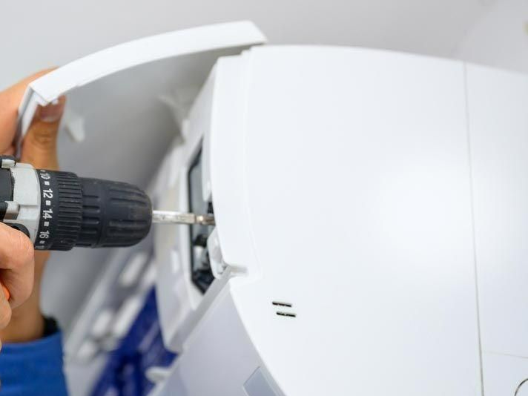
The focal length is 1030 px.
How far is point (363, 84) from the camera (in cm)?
63.8
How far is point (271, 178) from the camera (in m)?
0.612
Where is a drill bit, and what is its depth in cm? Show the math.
Pixel: (182, 218)
Opposite edges: (152, 216), (213, 219)
Size in pixels = sqrt((213 - 152)^2 + (219 - 216)^2) = 61 px
Physical size ≈ 3.8 cm
Distance = focal length * physical size / size in pixels = 1030 * 3.8 / 61 = 64.2 cm
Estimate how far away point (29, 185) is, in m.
0.584
